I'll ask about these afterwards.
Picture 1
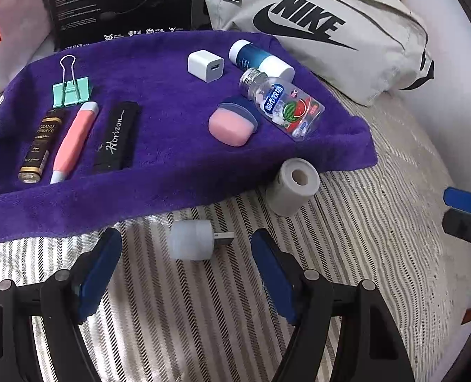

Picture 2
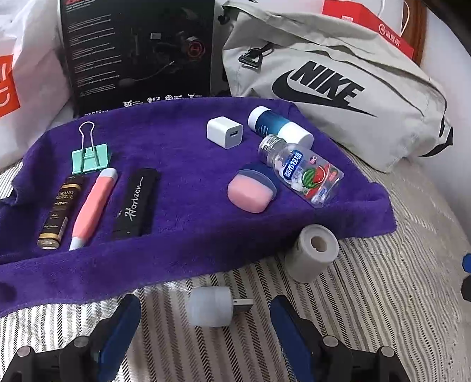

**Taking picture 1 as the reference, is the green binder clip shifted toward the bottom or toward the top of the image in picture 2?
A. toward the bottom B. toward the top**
A.

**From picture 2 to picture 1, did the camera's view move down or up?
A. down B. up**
A.

